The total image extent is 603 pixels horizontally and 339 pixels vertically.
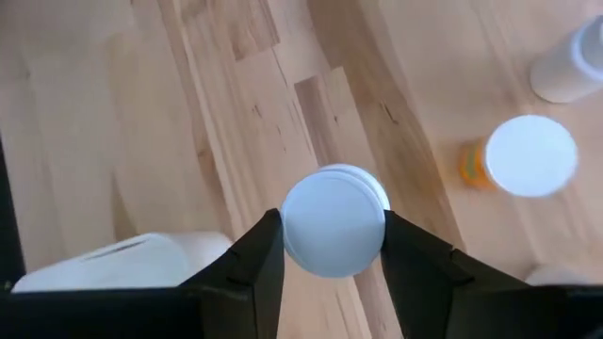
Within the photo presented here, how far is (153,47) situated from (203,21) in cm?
5.6

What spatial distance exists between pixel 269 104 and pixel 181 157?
0.315ft

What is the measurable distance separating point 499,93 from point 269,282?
23.7 centimetres

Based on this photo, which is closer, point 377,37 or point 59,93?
point 377,37

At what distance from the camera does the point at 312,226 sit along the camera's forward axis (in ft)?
0.31

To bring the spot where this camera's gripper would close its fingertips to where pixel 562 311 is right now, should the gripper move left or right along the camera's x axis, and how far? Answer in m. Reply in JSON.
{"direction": "right", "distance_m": 0.021}

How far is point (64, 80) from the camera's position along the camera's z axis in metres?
0.31

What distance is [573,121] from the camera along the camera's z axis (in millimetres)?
219

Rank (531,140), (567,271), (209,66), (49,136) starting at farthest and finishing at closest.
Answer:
(49,136), (209,66), (567,271), (531,140)

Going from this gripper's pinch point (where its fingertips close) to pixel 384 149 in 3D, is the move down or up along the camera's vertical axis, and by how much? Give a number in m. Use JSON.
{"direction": "up", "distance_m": 0.036}

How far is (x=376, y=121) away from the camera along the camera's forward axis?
248 millimetres

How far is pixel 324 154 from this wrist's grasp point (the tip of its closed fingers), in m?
0.15

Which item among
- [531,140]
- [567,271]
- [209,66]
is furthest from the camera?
[209,66]

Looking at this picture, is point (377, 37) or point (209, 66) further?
point (209, 66)

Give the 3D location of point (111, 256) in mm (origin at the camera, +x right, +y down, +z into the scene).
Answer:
(-130, 57, 202)

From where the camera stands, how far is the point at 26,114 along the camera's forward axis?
31.8cm

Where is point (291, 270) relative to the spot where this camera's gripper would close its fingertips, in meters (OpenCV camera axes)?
(-0.022, 0.064, 0.144)

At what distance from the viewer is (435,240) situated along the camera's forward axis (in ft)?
0.26

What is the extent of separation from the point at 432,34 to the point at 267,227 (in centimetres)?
22.9

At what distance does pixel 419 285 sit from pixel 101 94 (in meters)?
0.34

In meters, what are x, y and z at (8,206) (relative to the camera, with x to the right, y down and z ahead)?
(-0.310, 0.037, 0.315)

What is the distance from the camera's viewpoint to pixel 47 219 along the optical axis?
0.30 metres

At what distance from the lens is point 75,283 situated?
209 millimetres

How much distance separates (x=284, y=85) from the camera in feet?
0.87

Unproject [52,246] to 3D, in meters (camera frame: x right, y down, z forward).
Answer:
(-0.253, 0.075, 0.301)

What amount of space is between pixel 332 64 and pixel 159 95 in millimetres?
165

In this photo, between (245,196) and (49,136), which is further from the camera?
(49,136)
